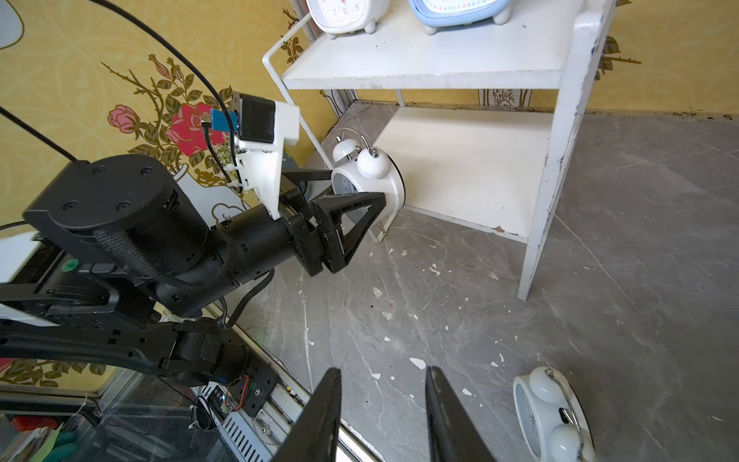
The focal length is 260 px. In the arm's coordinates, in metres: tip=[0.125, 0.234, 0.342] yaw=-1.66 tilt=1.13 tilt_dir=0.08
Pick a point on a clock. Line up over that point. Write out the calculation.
Clock: pixel (340, 16)
Spot straight below the gripper: (464, 424)
Offset right in the image ≈ -0.040 m
Offset up in the image ≈ 0.337 m
Image right, in the arm's axes = (cos(yaw), sin(yaw)) = (cos(-1.66), sin(-1.66)) = (-0.089, -0.996)
Image up, in the arm's axes = (-sin(yaw), cos(yaw)) = (0.996, -0.089)
Move = offset right * image right + offset up * image up = -0.040 * (-0.089, -0.996) + 0.337 * (0.996, -0.089) = (0.339, 0.010) m
Target = tip + move = (0.125, 0.234) + (0.339, 0.010) = (0.464, 0.244) m
Distance to move = sqrt(0.339^2 + 0.010^2) = 0.339 m
Lined up already (within 0.02 m)? 0.339 >= 0.02, so no
